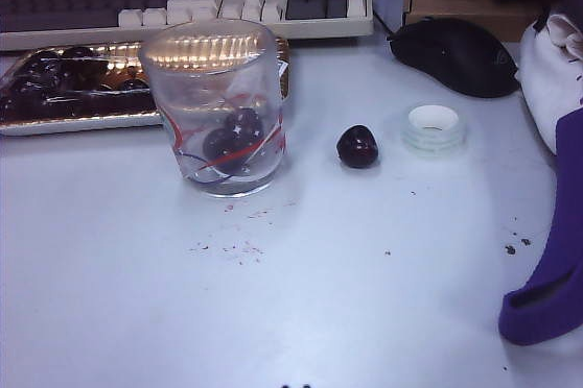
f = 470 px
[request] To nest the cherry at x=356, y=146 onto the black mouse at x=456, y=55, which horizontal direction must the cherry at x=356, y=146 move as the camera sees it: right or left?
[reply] right
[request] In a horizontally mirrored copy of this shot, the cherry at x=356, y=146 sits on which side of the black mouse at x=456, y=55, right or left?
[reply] right
